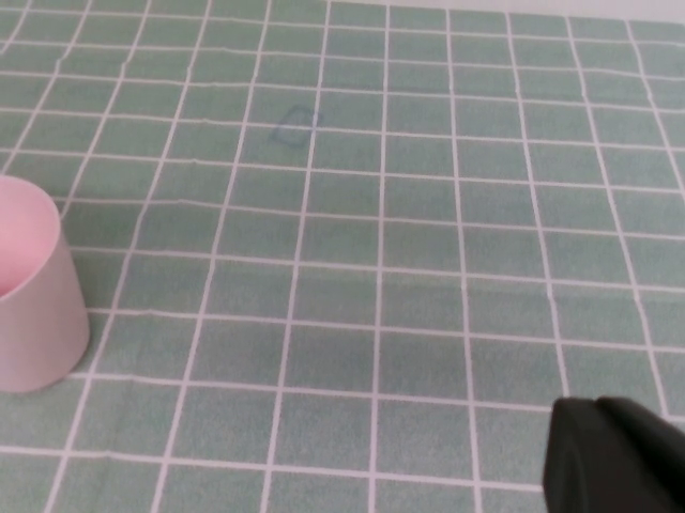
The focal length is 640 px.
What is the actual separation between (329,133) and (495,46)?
0.549 feet

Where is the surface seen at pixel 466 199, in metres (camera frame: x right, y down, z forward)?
(0.085, -0.042, 0.415)

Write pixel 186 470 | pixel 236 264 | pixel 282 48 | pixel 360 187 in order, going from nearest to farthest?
pixel 186 470 < pixel 236 264 < pixel 360 187 < pixel 282 48

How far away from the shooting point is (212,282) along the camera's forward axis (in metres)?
0.367

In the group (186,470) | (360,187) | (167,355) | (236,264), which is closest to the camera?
(186,470)

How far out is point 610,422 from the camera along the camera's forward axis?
0.100 metres

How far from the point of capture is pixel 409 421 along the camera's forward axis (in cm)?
32.1

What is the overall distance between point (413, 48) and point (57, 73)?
0.268m

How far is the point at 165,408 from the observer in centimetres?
32.0

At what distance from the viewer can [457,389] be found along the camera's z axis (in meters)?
0.333

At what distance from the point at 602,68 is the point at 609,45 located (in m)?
0.033

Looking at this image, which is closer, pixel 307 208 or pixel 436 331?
pixel 436 331

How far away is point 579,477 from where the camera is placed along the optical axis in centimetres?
8.9

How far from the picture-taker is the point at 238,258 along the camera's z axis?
37.8 centimetres

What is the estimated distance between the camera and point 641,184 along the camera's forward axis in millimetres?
428

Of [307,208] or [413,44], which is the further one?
[413,44]

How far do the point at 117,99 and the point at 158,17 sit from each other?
0.333ft

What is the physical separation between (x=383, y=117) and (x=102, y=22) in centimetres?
24.0

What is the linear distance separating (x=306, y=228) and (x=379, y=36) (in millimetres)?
207

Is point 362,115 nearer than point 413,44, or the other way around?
point 362,115

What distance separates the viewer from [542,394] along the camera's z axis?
0.333 meters

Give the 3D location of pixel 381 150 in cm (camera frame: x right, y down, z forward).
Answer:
(3.3, -7.8, 43.9)

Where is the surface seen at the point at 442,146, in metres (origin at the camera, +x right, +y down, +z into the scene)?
(0.075, -0.081, 0.444)
